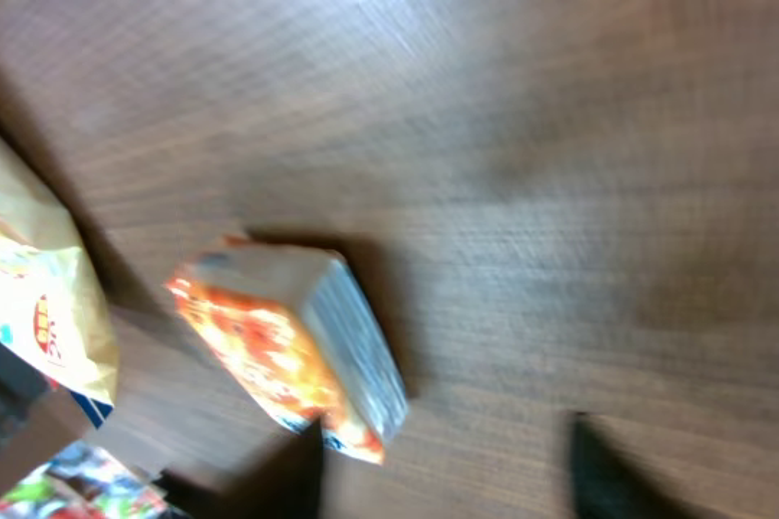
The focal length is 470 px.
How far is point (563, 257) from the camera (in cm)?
9.8
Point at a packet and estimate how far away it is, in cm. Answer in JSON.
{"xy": [270, 302], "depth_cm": 11.2}
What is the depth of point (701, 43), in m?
0.065
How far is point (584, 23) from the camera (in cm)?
7.0
